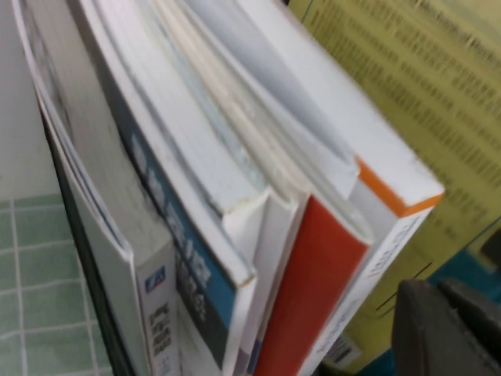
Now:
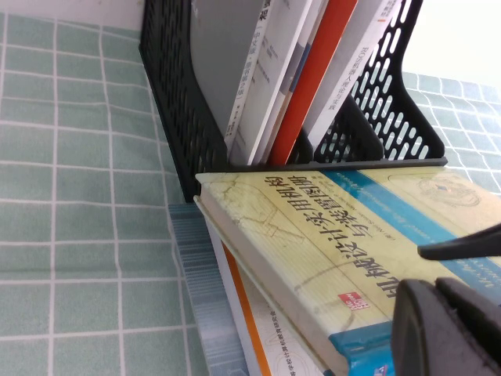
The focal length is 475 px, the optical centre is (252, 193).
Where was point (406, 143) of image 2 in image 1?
hidden
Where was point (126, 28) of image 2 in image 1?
[46, 194]
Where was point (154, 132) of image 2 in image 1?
[91, 353]
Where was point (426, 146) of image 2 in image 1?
hidden
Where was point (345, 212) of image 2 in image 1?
out of view
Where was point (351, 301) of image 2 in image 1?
out of view
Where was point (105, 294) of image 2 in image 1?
out of view
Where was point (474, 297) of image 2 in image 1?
on the gripper
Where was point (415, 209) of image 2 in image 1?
out of view
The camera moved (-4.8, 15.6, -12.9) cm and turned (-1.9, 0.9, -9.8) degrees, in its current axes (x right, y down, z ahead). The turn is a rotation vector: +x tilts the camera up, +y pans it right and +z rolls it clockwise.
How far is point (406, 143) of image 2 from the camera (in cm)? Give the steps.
Same point in image 1: hidden, so can't triangulate
Depth by eye ≈ 55.9 cm
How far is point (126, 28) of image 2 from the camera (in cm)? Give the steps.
Same point in image 1: (46, 194)
Lens distortion: small
With the camera's turn undone = (46, 194) rotated by (1.9, -0.9, 9.8) degrees = (41, 142)
Shift in y = 142 - 28 = 114 px
Pixels from centre = 142 - 193 = -51 px
Depth = (focal length · move down - pixels from centre · move ahead) / shift = (475 · 15.6 - (-51) · (-12.9)) / 114 = (7410 - 657.9) / 114 = 6752.1 / 114 = 59.2 cm
